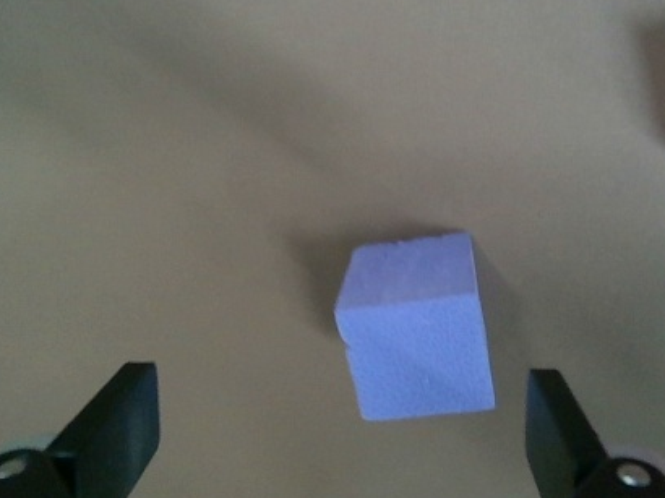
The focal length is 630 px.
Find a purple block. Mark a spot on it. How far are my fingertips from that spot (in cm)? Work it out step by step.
Where the fingertips would meet: pixel (343, 400), depth ≈ 16.4 cm
Purple block: pixel (407, 310), depth ≈ 25.8 cm
Ahead = object depth − fingertip depth = 25.8 − 16.4 = 9.4 cm
Right of the fingertips ≈ 2.1 cm
Down from the fingertips ≈ -0.2 cm
Total distance = √(ahead² + right² + down²) = √(9.4² + 2.1² + (-0.2)²) = 9.6 cm
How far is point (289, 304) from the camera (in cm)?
33.2
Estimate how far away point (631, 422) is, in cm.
33.7
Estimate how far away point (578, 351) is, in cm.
32.5
